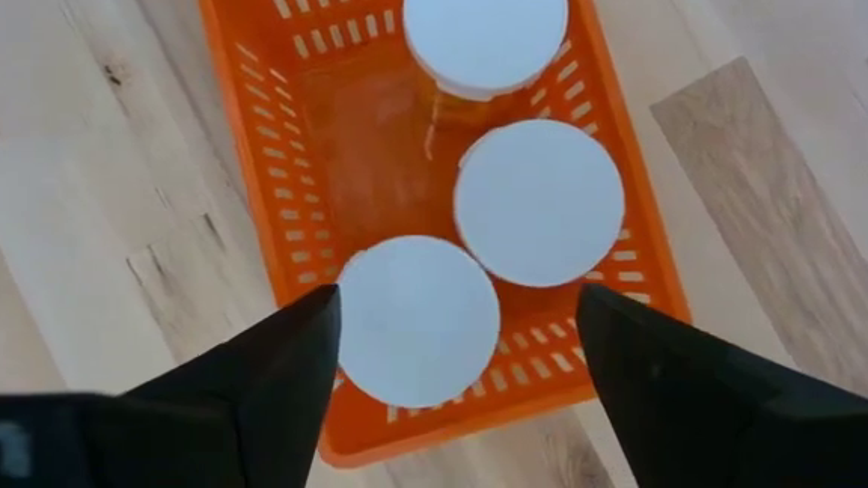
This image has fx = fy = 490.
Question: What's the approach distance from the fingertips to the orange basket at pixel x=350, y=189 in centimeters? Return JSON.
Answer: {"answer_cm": 9.4}

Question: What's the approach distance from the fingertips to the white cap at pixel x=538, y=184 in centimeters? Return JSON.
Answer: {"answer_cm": 2.9}

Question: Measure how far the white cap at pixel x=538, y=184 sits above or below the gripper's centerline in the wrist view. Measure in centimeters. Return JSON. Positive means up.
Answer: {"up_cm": 2.0}

